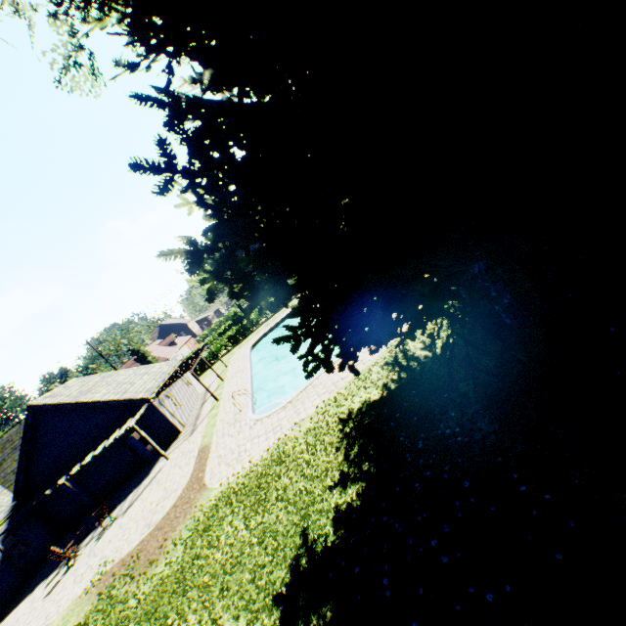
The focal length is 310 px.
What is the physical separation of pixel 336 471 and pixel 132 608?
7490 mm

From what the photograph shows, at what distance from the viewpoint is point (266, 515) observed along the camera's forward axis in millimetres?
8719

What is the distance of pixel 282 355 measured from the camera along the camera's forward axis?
33688 mm

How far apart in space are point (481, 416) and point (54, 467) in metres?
26.1

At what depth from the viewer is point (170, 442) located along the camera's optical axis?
22.0 metres

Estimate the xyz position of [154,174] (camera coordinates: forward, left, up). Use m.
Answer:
(4.05, 2.06, 1.79)

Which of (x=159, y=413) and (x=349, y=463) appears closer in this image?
(x=349, y=463)

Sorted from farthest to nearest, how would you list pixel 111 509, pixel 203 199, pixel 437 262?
pixel 111 509 > pixel 203 199 > pixel 437 262

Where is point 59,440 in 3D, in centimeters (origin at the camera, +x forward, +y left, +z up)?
(2053, 1665, -837)

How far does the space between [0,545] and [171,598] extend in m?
17.4

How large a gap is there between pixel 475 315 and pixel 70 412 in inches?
976

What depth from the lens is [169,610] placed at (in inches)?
317

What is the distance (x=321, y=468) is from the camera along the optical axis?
346 inches

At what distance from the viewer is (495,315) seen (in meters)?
5.71

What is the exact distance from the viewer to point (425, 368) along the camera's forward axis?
9250 mm

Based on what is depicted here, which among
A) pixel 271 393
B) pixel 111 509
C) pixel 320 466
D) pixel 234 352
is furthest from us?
pixel 234 352

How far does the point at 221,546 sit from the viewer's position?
884cm

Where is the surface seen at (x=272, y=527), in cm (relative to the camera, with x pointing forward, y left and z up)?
(808, 105, -554)

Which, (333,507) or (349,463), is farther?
(349,463)

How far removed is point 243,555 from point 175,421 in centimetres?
1637

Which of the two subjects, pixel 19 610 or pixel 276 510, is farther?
pixel 19 610

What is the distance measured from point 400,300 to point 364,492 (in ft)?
15.8

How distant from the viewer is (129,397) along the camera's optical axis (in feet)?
68.4
